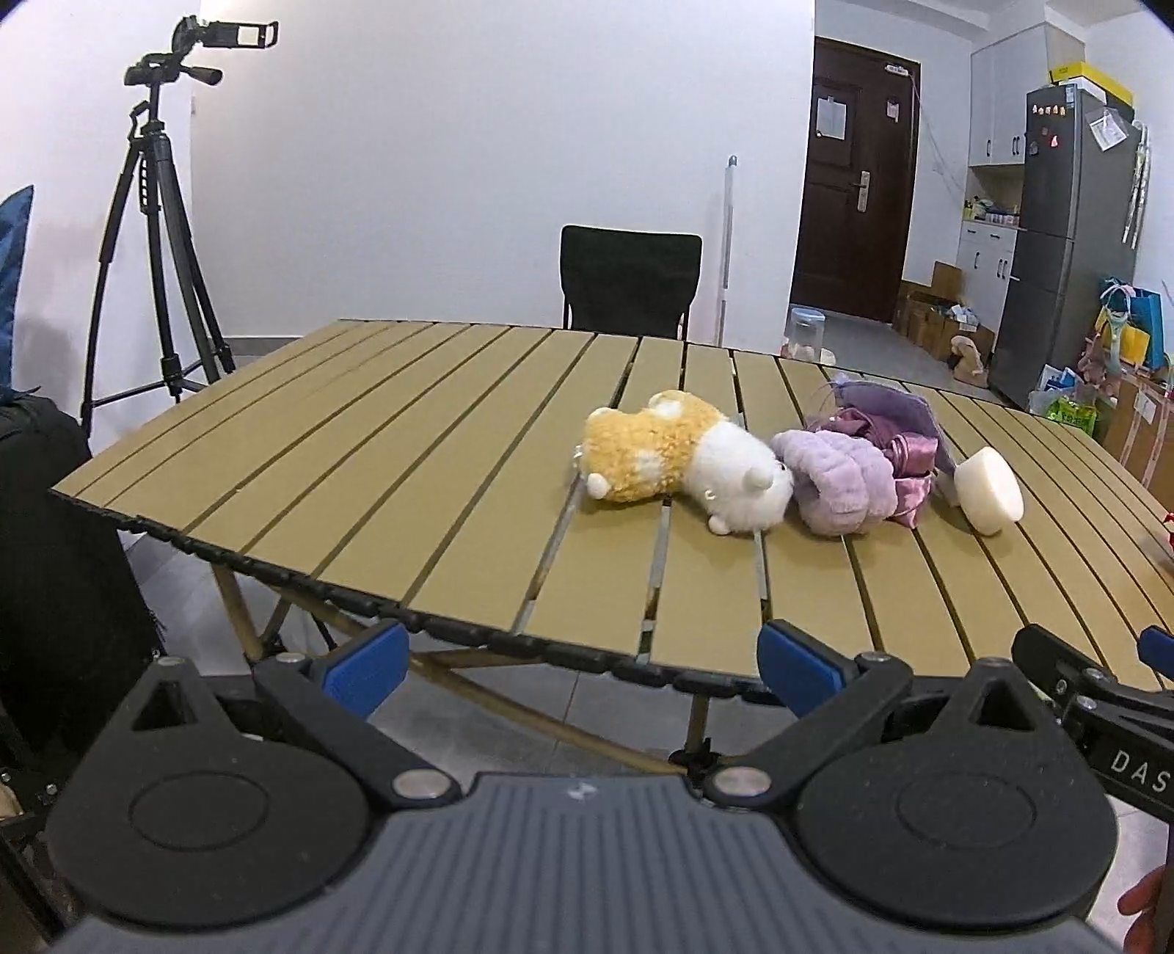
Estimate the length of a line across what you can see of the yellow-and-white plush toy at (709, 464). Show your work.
Actual span ≈ 13.2 cm
Edge pixels: (584, 429), (792, 488)
Span in the image = √((792 - 584)² + (488 - 429)²) = 216 px
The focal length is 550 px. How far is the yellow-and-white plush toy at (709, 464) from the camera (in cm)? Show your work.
Distance = focal length × actual span / span in the image = 550 × 13.2 / 216 = 33.6 cm
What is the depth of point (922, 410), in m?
0.328
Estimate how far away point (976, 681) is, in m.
0.074
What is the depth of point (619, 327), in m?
1.407
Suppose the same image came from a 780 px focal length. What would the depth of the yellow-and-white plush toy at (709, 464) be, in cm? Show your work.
Distance = focal length × actual span / span in the image = 780 × 13.2 / 216 = 47.7 cm
